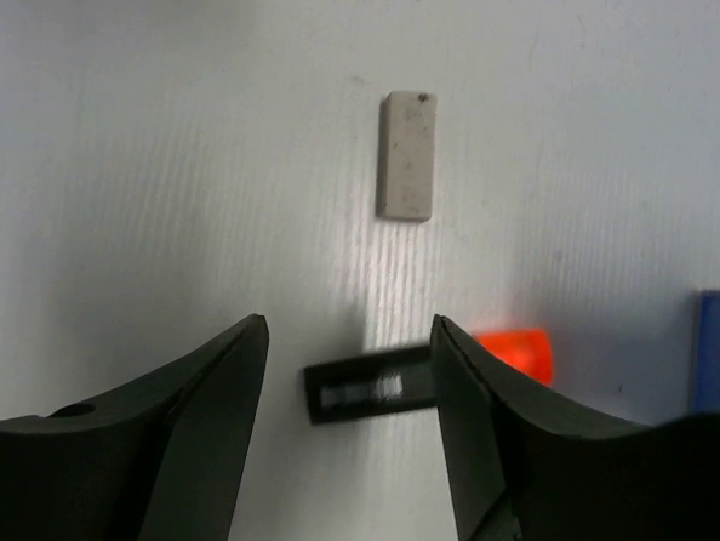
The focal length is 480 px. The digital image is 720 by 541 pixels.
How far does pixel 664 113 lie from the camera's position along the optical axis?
0.768 ft

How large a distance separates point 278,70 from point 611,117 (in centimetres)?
16.0

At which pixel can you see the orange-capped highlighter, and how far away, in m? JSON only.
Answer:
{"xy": [367, 391], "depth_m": 0.189}

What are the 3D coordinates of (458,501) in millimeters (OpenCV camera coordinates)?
(22, 52, 105)

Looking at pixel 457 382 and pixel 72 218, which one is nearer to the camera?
pixel 457 382

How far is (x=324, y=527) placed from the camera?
7.75 inches

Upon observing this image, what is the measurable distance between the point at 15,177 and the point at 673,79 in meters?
0.302

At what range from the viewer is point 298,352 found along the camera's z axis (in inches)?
7.81

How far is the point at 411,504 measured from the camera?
204 mm

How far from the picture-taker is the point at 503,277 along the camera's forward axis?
215mm

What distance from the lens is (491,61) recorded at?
219 mm

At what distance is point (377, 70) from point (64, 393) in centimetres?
18.4

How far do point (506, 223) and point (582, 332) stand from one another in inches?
2.50

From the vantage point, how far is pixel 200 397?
3.62 inches

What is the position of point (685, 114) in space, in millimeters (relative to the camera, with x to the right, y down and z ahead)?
(165, -79, 236)

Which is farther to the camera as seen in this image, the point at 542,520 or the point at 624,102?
the point at 624,102

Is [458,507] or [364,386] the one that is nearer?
[458,507]

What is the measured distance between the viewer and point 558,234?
221 millimetres
